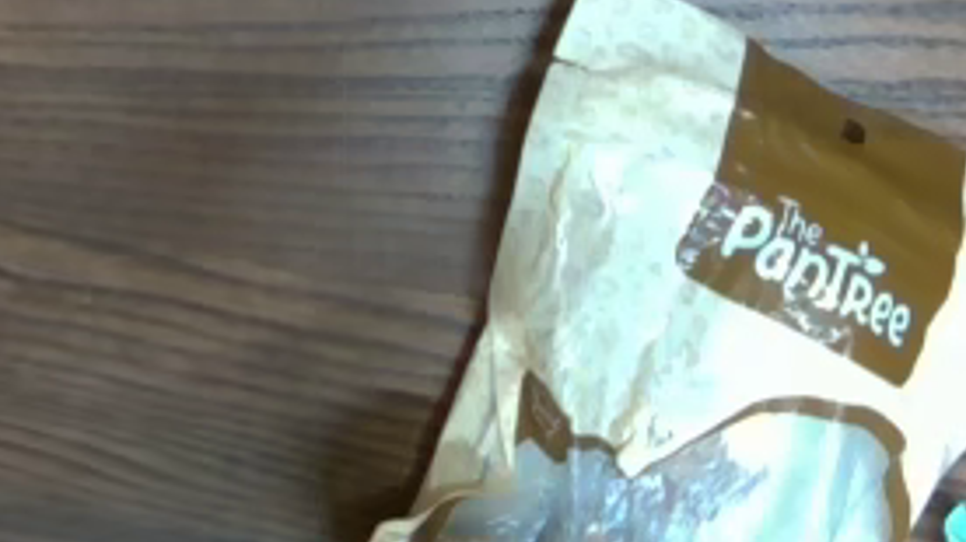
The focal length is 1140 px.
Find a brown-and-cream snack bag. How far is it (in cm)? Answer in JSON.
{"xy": [789, 281], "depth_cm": 25.9}
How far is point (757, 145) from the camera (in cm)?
26.3
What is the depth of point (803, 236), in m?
0.26
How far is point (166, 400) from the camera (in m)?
0.30
